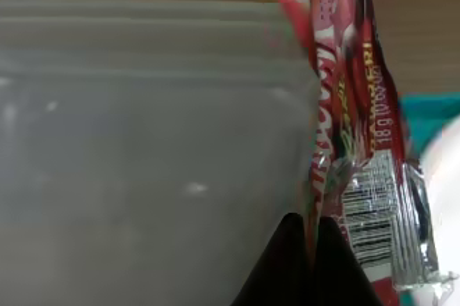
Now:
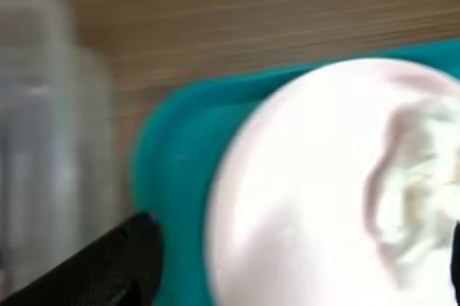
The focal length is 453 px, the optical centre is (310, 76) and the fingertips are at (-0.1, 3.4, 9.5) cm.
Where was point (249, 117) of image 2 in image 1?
[439, 132]
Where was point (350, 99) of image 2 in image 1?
out of view
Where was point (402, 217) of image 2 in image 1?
out of view
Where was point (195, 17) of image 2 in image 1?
[394, 45]
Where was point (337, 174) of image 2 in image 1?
out of view
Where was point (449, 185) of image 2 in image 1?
out of view
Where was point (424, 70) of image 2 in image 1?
out of view
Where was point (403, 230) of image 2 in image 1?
out of view
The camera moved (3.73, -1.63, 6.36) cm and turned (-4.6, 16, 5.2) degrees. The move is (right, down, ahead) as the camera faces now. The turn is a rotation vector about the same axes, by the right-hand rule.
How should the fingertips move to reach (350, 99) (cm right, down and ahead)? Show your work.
Match in image 1: out of view, so can't triangulate
Estimated depth: about 26.5 cm
Right of the camera = (x - centre x) * depth / focal length = (350 - 310) * 26.5 / 453 = 2.3 cm
Down from the camera = (y - centre y) * depth / focal length = (99 - 76) * 26.5 / 453 = 1.3 cm
From the fingertips = (right, down, depth) - fingertips = (2.3, 1.3, 26.5) - (-0.1, 3.4, 9.5) = (2.4, -2.1, 17.0) cm
Would the fingertips close on that exact spot? no
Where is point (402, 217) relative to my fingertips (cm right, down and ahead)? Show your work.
Match in image 1: out of view, so can't triangulate
Estimated depth: about 26.2 cm
Right of the camera = (x - centre x) * depth / focal length = (402 - 310) * 26.2 / 453 = 5.3 cm
Down from the camera = (y - centre y) * depth / focal length = (217 - 76) * 26.2 / 453 = 8.2 cm
From the fingertips = (right, down, depth) - fingertips = (5.3, 8.2, 26.2) - (-0.1, 3.4, 9.5) = (5.4, 4.8, 16.7) cm
Would the fingertips close on that exact spot? no
